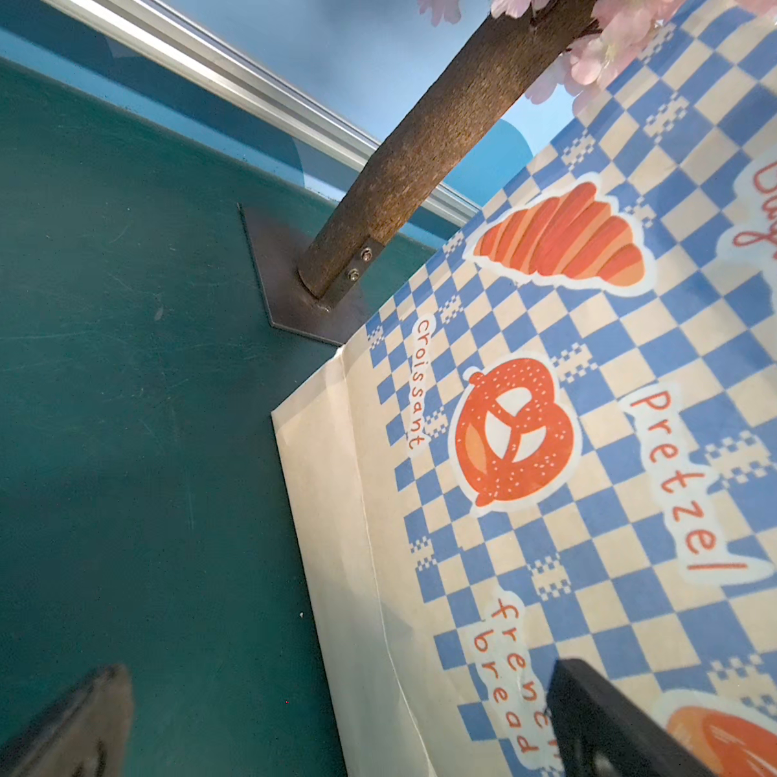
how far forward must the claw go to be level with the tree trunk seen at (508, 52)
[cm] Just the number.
28.0
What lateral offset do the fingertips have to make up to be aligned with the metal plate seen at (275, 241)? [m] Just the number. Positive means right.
-0.062
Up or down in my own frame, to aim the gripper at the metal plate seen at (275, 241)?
up
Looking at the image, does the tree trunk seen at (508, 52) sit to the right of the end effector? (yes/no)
yes
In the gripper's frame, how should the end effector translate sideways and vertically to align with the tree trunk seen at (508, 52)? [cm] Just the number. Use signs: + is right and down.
10.6, -15.5
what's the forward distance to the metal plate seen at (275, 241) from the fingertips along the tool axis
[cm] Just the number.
36.8
